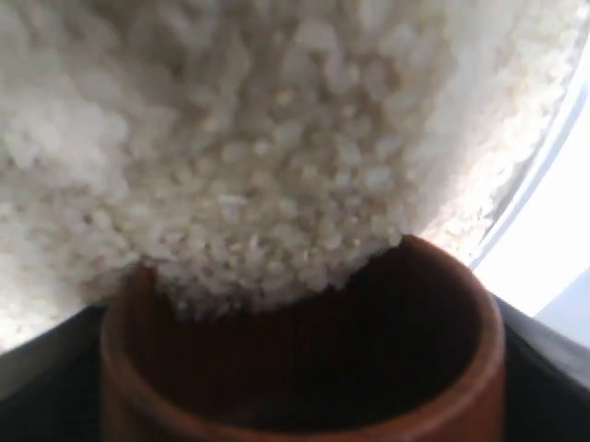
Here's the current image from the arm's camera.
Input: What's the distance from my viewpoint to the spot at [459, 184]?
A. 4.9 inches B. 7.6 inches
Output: A
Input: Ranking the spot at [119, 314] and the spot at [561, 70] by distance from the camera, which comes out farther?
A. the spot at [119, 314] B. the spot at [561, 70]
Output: B
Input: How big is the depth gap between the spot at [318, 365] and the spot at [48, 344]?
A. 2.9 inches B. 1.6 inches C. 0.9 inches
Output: B
